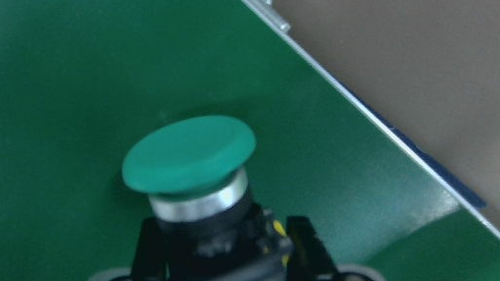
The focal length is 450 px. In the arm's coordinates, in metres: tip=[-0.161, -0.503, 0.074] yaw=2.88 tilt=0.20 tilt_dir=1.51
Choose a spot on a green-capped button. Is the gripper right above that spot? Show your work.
Green-capped button: at (191, 154)
Spot straight below the gripper: (221, 224)
Offset right in the image ≈ -0.011 m
Offset up in the image ≈ 0.042 m
Image right, in the arm's axes = (cos(yaw), sin(yaw)) = (cos(2.88), sin(2.88)) = (-0.966, 0.259)
Image up, in the arm's axes = (-sin(yaw), cos(yaw)) = (-0.259, -0.966)
Move = offset right × image right + offset up × image up = -0.011 × (-0.966, 0.259) + 0.042 × (-0.259, -0.966) = (0.000, -0.043) m
Target = tip + move = (-0.161, -0.503) + (0.000, -0.043) = (-0.161, -0.546) m
Length of the move = √(0.000² + (-0.043)²) = 0.043 m
Lined up (within 0.02 m)? 0.043 ≥ 0.02, so no
